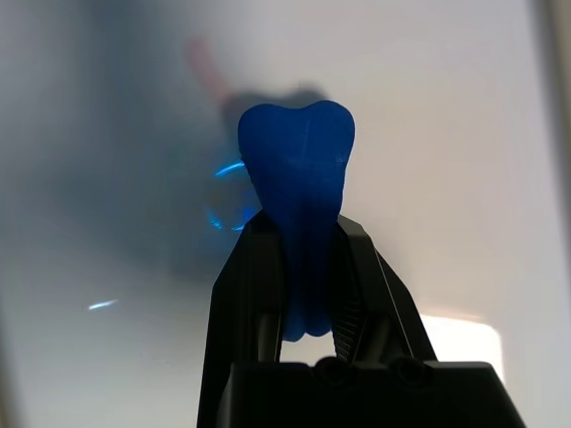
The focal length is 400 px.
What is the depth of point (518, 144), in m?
0.163
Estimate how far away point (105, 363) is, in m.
0.158
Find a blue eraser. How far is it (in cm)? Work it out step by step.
Pixel: (295, 150)
Edges: (295, 109), (309, 334)
Apparent span = √((309 - 295)² + (334 - 109)²) = 225 px
Actual span ≈ 7.2 cm
Distance from the camera = focal length · actual span / apparent span = 400 · 7.2 / 225 = 12.8 cm
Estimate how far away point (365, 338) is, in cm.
8.9
